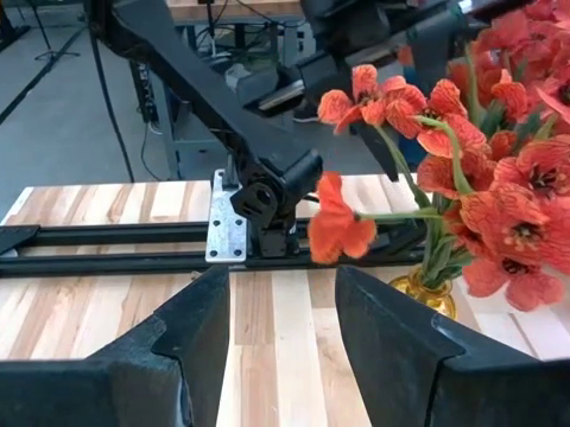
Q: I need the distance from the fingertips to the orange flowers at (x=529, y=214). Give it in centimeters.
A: Distance is 10.8 cm.
